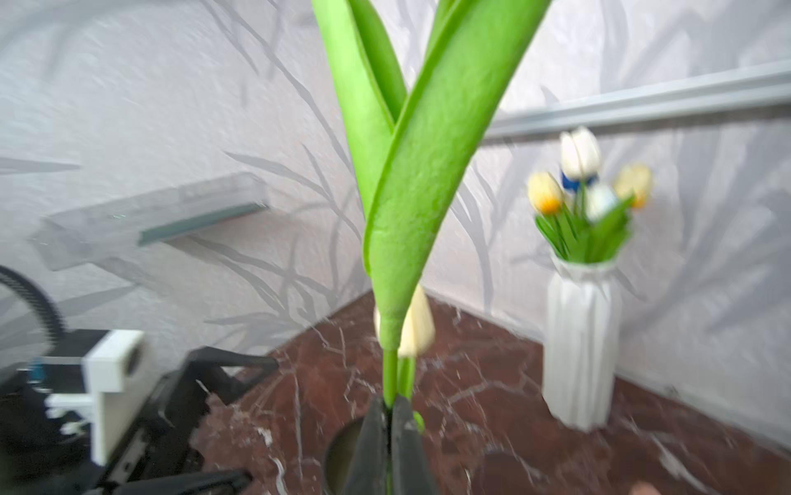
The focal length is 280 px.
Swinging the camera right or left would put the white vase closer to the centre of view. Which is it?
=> right
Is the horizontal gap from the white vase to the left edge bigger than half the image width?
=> yes
